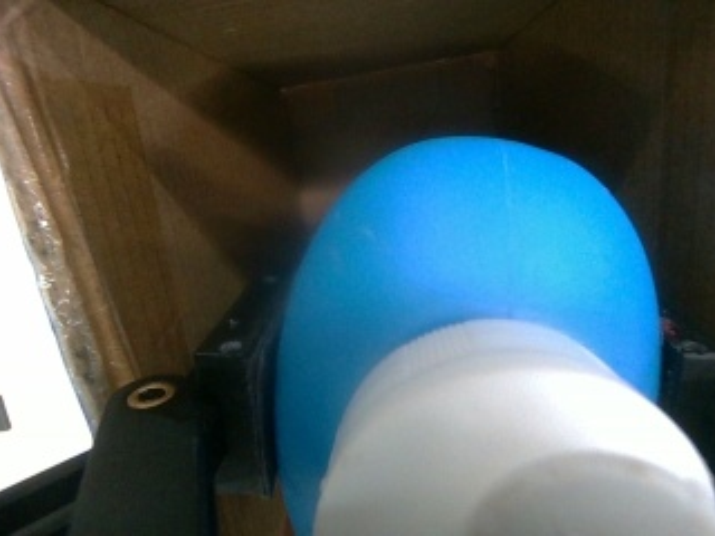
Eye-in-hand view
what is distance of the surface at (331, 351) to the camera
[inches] 3.0 inches.
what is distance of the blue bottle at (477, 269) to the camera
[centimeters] 7.0 centimeters.
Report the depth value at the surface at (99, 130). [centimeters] 7.5 centimeters.
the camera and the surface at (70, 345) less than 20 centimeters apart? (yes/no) Yes.
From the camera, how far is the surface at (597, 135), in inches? 3.9 inches.
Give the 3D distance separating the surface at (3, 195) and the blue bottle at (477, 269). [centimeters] 26.3 centimeters.
